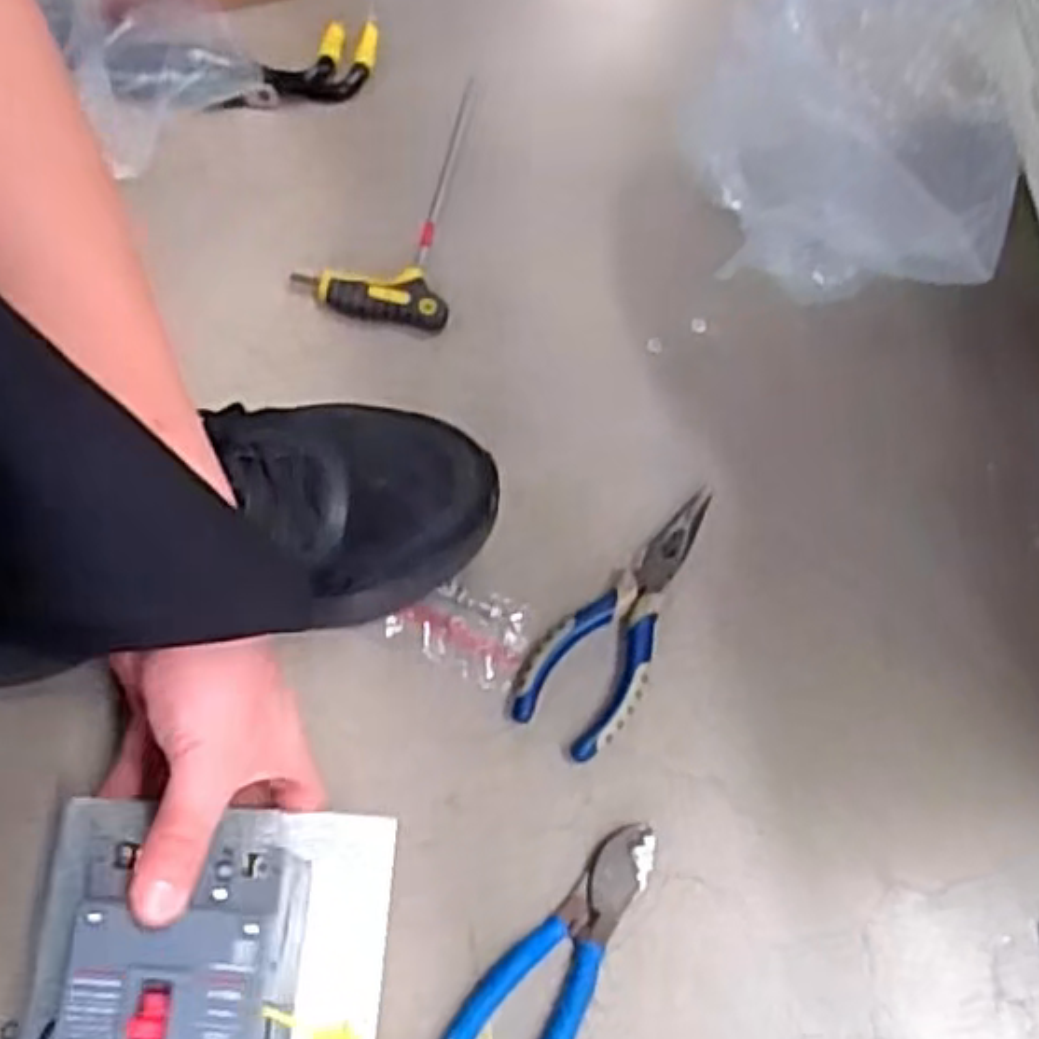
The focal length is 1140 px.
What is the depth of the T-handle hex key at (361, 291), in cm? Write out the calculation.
Edges: (473, 85), (291, 286)
Real span across the line of sight ≈ 15.8 cm
Span in the image = √((473 - 291)² + (286 - 85)²) = 271 px
Distance from the camera = focal length · real span / span in the image = 1140 · 15.8 / 271 = 66.5 cm
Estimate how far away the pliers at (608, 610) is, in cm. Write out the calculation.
Edges: (705, 489), (575, 764)
Real span across the line of sight ≈ 15.6 cm
Span in the image = √((705 - 575)² + (764 - 489)²) = 304 px
Distance from the camera = focal length · real span / span in the image = 1140 · 15.6 / 304 = 58.5 cm
